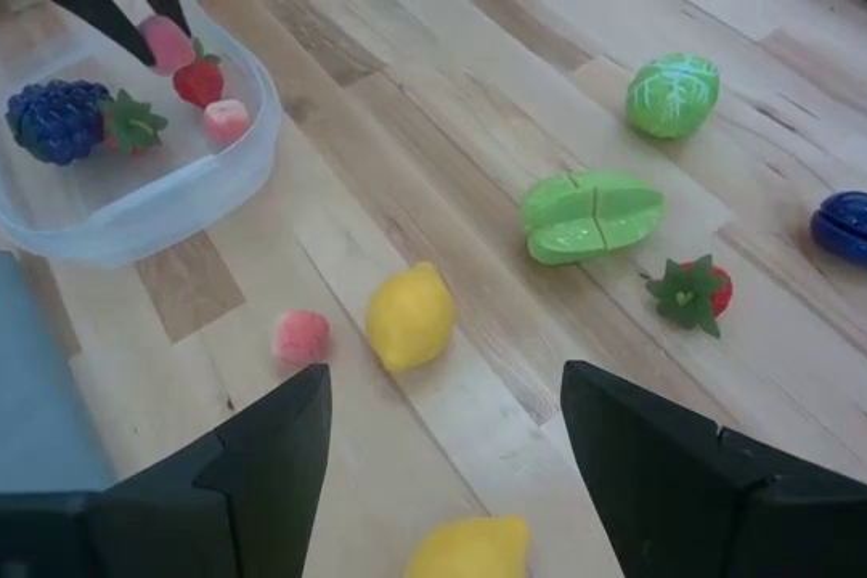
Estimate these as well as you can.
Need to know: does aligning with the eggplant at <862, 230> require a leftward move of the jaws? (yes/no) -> No.
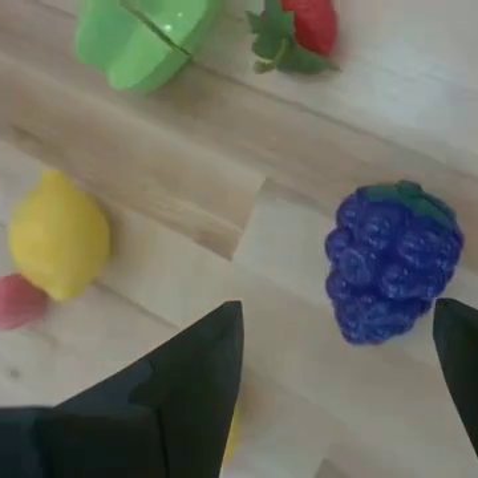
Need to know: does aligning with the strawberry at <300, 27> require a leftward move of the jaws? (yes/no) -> Yes.
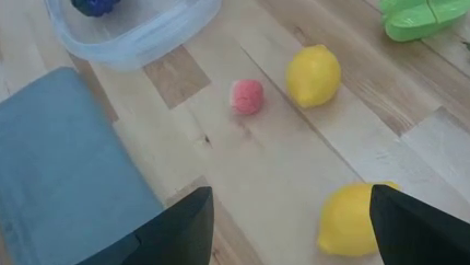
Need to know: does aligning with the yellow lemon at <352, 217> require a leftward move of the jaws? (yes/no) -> No.
